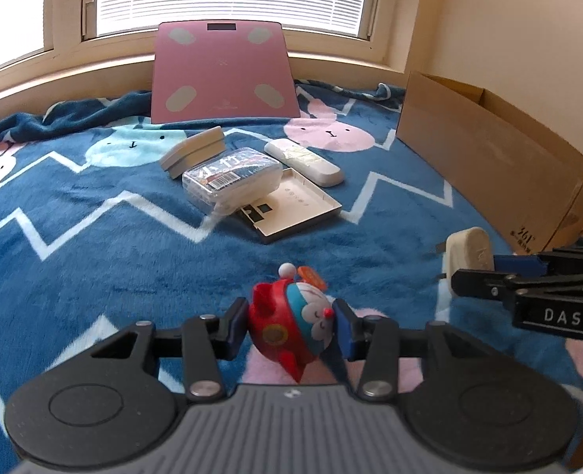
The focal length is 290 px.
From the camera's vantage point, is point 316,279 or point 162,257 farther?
point 162,257

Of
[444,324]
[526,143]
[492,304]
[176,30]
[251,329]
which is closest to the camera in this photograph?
[444,324]

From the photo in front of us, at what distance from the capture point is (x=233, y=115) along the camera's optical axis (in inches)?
17.78

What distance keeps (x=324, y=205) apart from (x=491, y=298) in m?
0.185

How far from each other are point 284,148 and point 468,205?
0.257 m

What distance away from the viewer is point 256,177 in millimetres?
264

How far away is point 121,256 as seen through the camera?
0.697ft

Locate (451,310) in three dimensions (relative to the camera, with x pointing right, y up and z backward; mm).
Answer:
(132, -61, -212)

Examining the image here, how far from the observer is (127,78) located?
43.3 cm

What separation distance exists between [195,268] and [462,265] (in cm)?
19.6

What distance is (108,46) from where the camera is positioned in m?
0.433

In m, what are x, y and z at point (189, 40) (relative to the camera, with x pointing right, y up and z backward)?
(-0.194, 0.373, -0.443)

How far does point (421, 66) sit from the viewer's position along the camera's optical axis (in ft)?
2.021

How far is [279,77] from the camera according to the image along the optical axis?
1.610 ft

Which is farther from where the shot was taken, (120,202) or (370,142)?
(370,142)

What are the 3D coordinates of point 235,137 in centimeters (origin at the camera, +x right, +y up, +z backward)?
(-7.9, 14.1, -39.5)

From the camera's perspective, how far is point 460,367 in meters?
0.062

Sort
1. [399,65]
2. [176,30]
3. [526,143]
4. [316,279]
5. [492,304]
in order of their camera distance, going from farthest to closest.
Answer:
[399,65] → [176,30] → [526,143] → [492,304] → [316,279]

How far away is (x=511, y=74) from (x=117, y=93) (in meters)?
0.793

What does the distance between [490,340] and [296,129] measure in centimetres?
39.2

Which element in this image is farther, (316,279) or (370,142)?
(370,142)

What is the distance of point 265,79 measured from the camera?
48.2 centimetres

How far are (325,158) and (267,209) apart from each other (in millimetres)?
143
